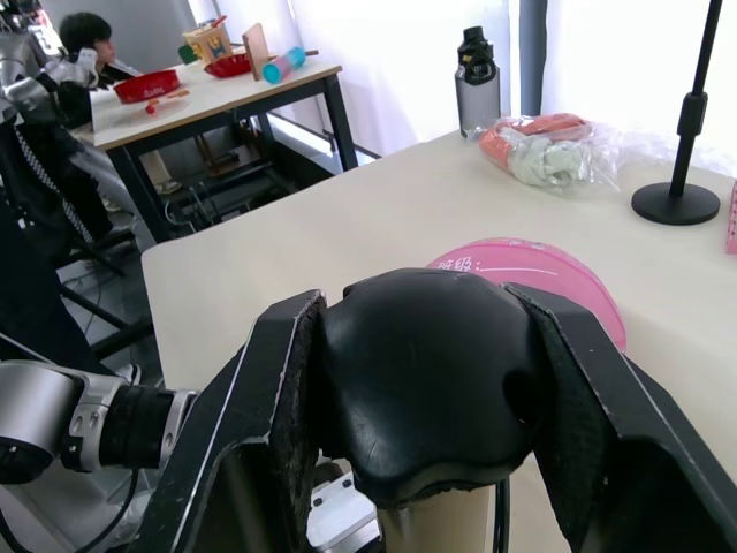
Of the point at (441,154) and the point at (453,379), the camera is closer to the point at (453,379).
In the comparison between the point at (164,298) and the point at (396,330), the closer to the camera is the point at (396,330).
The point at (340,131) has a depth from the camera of 1697 mm.
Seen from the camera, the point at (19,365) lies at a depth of 323 mm.
